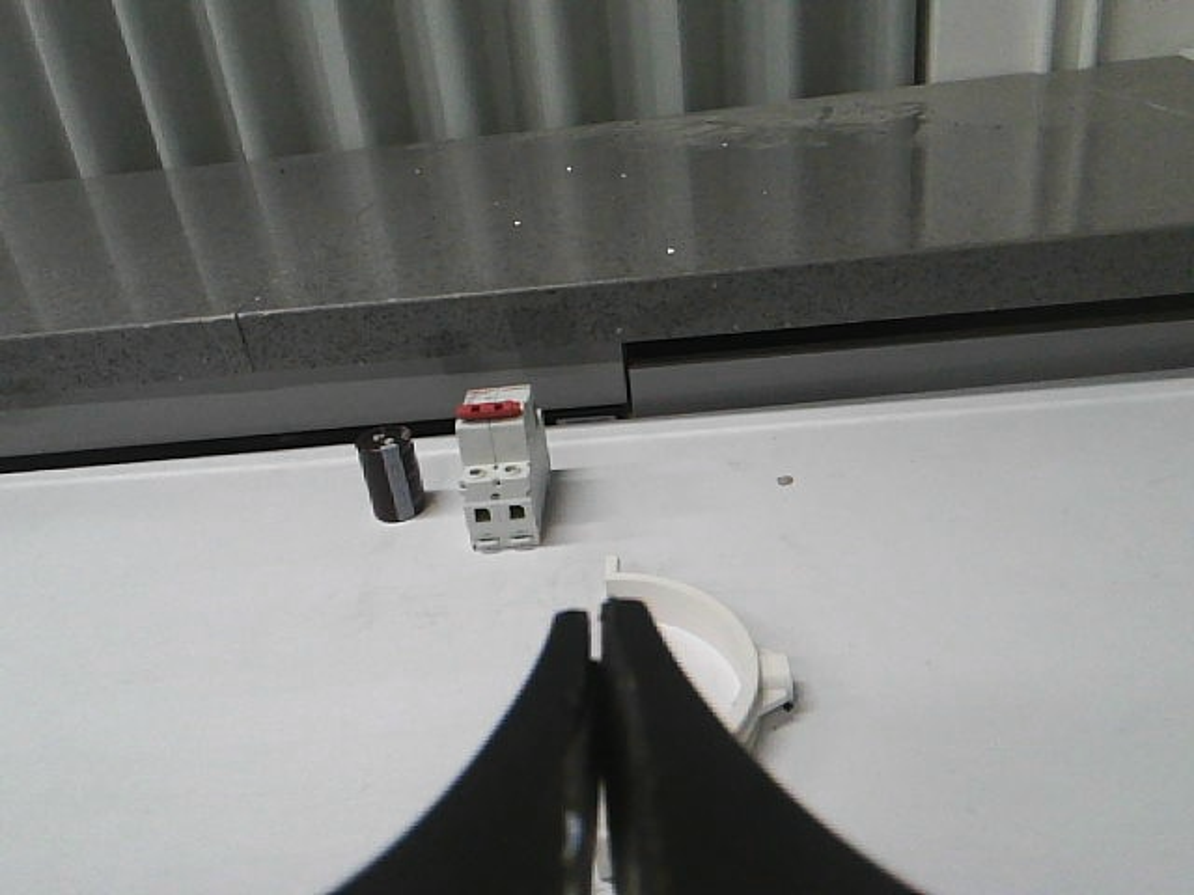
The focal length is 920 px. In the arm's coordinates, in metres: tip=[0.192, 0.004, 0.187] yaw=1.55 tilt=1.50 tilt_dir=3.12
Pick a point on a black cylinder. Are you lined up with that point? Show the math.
Black cylinder: at (383, 448)
Spot straight below the gripper: below the image
Error right in the image ≈ -0.133 m
Error up in the image ≈ 0.351 m
Image right, in the arm's axes = (cos(yaw), sin(yaw)) = (cos(1.55), sin(1.55)) = (0.021, 1.000)
Image up, in the arm's axes = (-sin(yaw), cos(yaw)) = (-1.000, 0.021)
Move = error right * image right + error up * image up = -0.133 * (0.021, 1.000) + 0.351 * (-1.000, 0.021) = (-0.354, -0.126) m
Goal = tip + move = (0.192, 0.004) + (-0.354, -0.126) = (-0.162, -0.122) m
Length of the move = sqrt((-0.354)^2 + (-0.126)^2) = 0.376 m
Lined up (within 0.02 m)? 0.376 >= 0.02, so no
